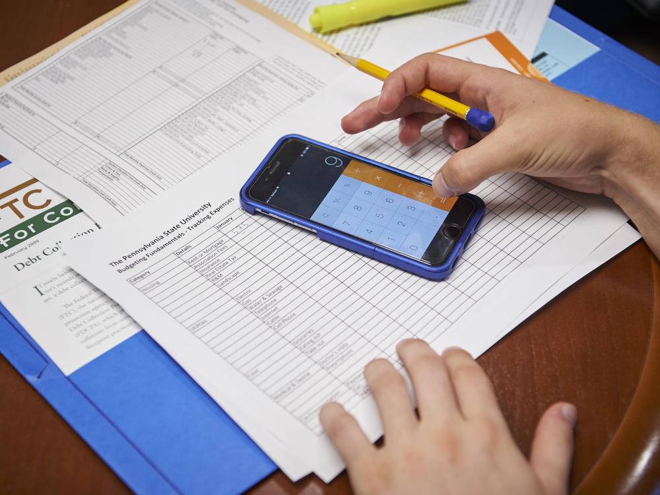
1. Please compare the highlighter cap @ [331, 17] and the yellow pencil and say which is nearer to the camera.
The yellow pencil
2. What's the distance to the smartphone from the camera position?
Roughly 53.7 cm
3. Determine the distance from the blue phone case @ [355, 241] to the smartphone @ [363, 206].
Roughly 2.8 cm
4. How far away does the blue phone case sit from the point where this was shot?
Roughly 52.2 cm
5. Compute the depth of point [634, 145] in camera coordinates.
Roughly 53.1 cm
6. What is the distance between the camera and the budget worksheet @ [320, 290]?
Roughly 51.3 cm
